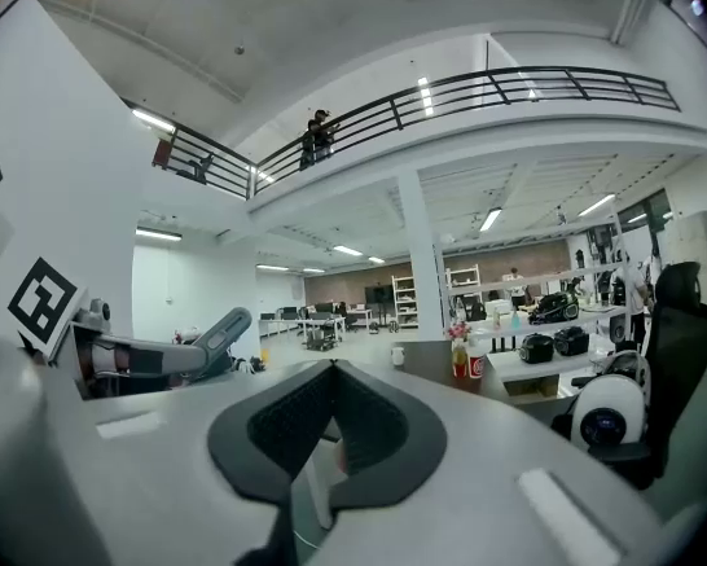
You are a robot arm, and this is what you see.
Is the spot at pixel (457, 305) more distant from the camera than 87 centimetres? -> yes
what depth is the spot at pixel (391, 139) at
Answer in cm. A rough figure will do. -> Depth: 168 centimetres.
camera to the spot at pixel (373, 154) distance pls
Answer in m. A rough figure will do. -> It's roughly 1.78 metres from the lens.
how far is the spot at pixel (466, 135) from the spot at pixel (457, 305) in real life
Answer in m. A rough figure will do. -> Roughly 1.70 metres in a straight line.
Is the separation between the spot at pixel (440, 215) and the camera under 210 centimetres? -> no
